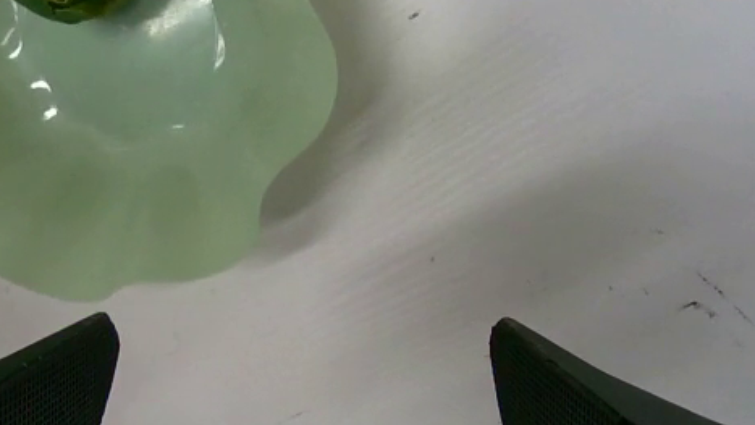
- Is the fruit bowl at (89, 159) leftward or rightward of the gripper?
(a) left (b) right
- a
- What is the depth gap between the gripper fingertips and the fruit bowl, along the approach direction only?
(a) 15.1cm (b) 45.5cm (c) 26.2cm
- a
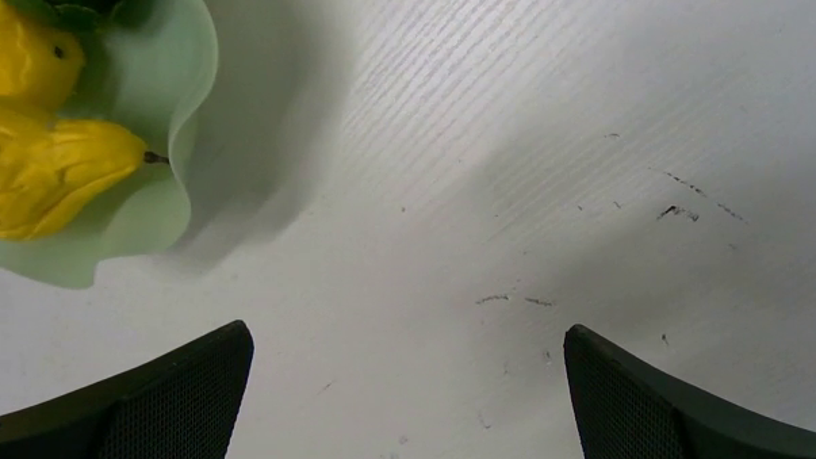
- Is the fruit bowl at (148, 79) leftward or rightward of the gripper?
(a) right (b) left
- b
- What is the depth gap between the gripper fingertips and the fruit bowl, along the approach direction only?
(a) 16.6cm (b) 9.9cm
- a
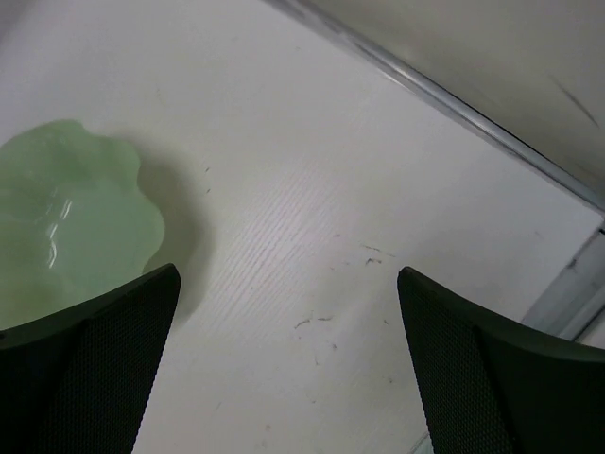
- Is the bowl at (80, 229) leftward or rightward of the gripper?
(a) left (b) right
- a
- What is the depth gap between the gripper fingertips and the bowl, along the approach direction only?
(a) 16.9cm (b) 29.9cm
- a
